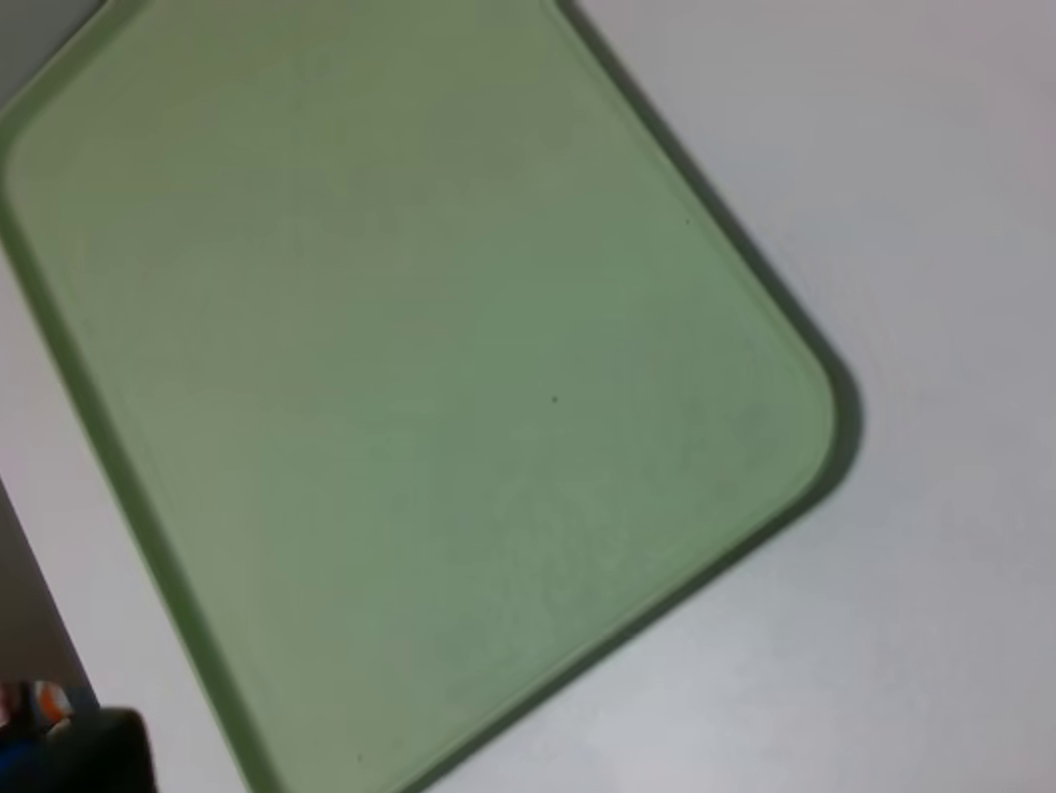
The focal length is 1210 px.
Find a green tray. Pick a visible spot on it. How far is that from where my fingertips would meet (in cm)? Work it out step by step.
Where the fingertips would meet: pixel (647, 785), depth ≈ 12.4 cm
Green tray: pixel (440, 388), depth ≈ 46.3 cm
Forward = object depth - fingertip depth = 46.3 - 12.4 = 33.9 cm
Right of the fingertips ≈ -7.0 cm
Down from the fingertips ≈ -6.9 cm
Straight-line distance = sqrt(forward^2 + right^2 + down^2) = sqrt(33.9^2 + (-7.0)^2 + (-6.9)^2) = 35.3 cm
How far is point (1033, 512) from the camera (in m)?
0.38
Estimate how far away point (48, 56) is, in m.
0.55
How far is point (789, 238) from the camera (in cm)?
42.1
